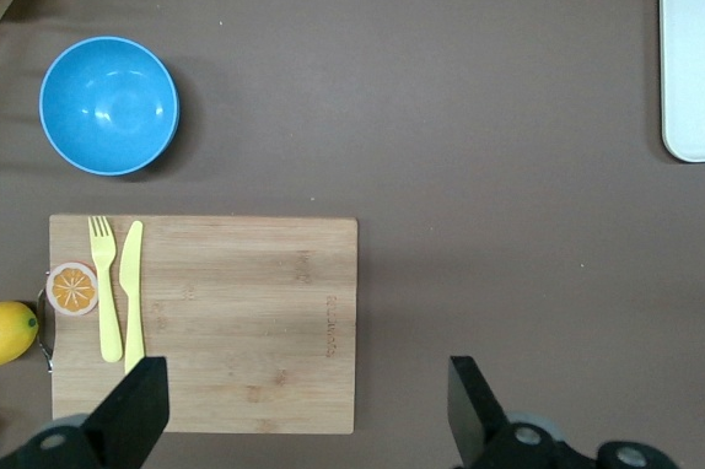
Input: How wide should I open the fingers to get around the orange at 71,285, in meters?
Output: ~0.054 m
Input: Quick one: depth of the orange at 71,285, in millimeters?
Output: ~501 mm
